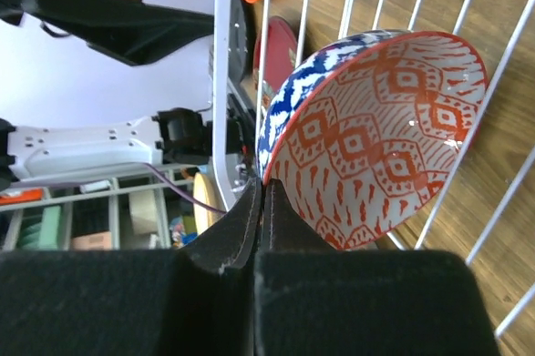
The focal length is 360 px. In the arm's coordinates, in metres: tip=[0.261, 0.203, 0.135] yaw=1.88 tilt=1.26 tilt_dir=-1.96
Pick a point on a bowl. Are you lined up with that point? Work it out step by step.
Bowl: pixel (365, 128)
Going straight down, the gripper lands at: (461, 156)
Gap right in the image ≈ -0.023 m
Gap up in the image ≈ 0.015 m
Image right, in the arm's axes = (cos(yaw), sin(yaw)) = (cos(1.88), sin(1.88)) = (-0.304, 0.953)
Image up, in the arm's axes = (-sin(yaw), cos(yaw)) = (-0.953, -0.304)
Move = gap right * image right + gap up * image up = -0.023 * (-0.304, 0.953) + 0.015 * (-0.953, -0.304) = (-0.007, -0.026) m
Goal = tip + move = (0.261, 0.203) + (-0.007, -0.026) = (0.254, 0.177) m
Distance to move = sqrt((-0.007)^2 + (-0.026)^2) = 0.027 m
Lined up (within 0.02 m)? 0.027 >= 0.02, so no
